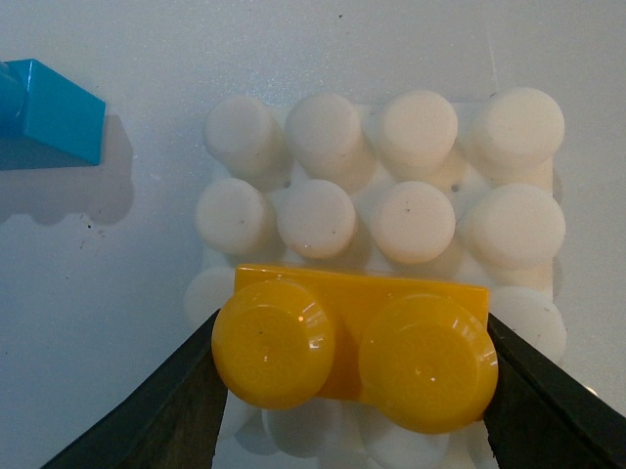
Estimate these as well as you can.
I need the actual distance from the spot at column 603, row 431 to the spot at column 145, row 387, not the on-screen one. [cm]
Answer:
7.7 cm
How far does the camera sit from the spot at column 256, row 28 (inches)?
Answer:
6.8 in
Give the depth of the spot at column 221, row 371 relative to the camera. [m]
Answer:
0.078 m
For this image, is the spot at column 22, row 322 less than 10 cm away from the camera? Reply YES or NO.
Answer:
NO
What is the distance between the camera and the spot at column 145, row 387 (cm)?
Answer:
7.1 cm
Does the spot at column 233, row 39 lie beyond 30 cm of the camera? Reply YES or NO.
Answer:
NO
